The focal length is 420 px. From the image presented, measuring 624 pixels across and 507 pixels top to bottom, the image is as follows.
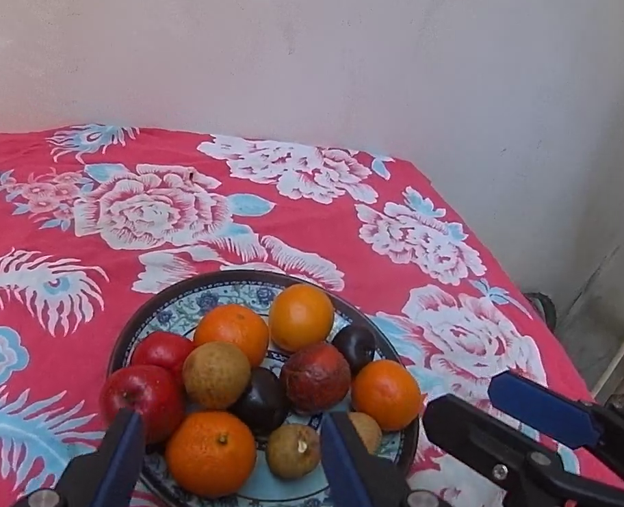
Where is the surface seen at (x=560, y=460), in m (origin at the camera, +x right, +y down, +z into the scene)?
(0.079, 0.057, 0.100)

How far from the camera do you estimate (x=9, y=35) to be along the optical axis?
257 millimetres

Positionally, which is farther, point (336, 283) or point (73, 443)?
point (336, 283)

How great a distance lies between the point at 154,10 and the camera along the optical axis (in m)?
0.304

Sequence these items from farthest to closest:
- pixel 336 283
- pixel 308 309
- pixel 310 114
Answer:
pixel 310 114 > pixel 336 283 > pixel 308 309

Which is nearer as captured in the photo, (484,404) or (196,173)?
(484,404)

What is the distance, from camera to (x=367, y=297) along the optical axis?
0.279 m

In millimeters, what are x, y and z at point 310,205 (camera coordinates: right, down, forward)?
(0, -40, 348)

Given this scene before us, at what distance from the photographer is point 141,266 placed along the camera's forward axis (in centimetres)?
23.2

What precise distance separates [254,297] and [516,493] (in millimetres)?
168

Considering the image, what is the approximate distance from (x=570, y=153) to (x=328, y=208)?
52.0 centimetres

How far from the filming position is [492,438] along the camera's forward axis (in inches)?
4.67

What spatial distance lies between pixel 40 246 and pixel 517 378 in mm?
273

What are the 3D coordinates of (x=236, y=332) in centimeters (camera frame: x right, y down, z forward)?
(-3.3, 3.4, 17.8)

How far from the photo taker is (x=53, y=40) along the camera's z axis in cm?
28.1

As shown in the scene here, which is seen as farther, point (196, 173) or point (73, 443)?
point (196, 173)

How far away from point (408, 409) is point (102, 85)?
355 mm

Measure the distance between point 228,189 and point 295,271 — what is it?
101mm

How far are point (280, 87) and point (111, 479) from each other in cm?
38.8

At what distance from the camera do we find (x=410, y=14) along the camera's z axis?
0.385 metres

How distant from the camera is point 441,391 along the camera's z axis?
8.82 inches

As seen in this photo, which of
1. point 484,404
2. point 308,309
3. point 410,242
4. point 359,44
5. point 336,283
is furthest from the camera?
point 359,44

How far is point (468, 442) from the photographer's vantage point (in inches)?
4.68
